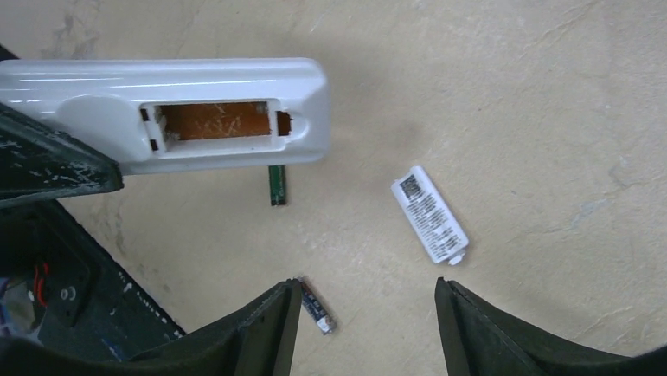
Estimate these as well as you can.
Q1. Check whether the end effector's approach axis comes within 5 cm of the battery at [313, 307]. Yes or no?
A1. no

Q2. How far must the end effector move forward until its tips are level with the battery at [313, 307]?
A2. 4.3 cm

